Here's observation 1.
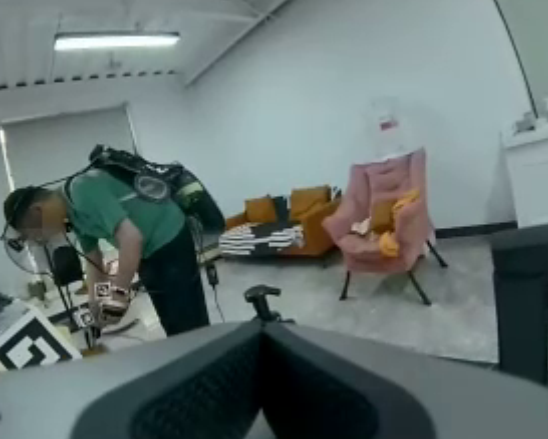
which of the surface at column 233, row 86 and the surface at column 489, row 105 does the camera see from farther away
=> the surface at column 233, row 86
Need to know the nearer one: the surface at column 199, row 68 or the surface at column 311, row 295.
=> the surface at column 311, row 295
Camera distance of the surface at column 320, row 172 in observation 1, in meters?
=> 3.42 m
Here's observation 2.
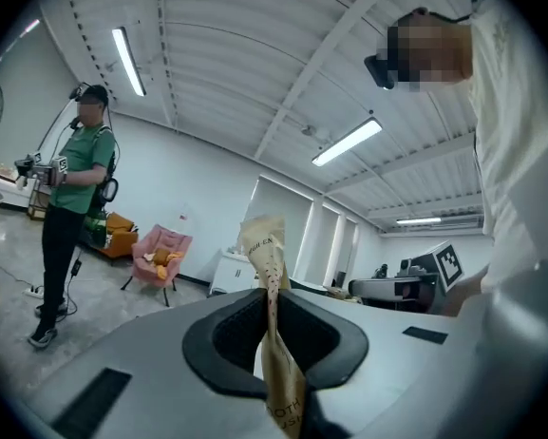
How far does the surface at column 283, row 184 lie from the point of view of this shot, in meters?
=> 3.52 m
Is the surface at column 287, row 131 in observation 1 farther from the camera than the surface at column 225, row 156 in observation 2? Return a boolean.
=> true
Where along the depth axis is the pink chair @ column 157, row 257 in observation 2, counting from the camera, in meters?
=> 1.58 m
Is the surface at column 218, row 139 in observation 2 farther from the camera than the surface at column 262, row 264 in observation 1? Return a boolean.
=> false
